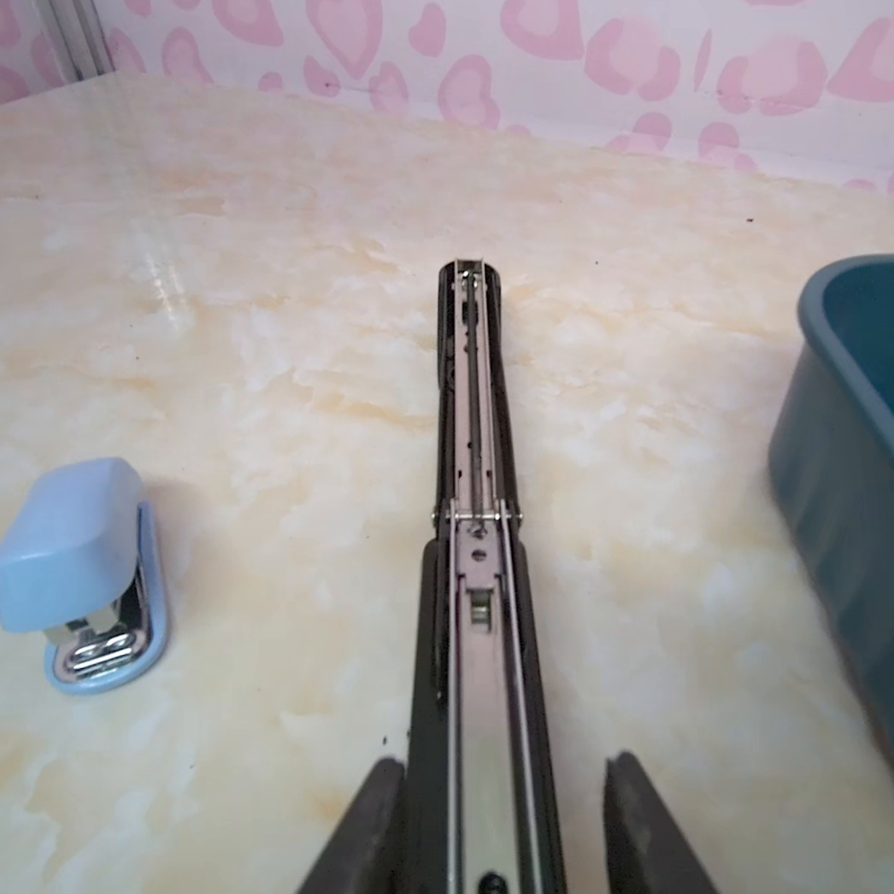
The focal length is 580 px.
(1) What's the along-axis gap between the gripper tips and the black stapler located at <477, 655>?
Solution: Around 36 millimetres
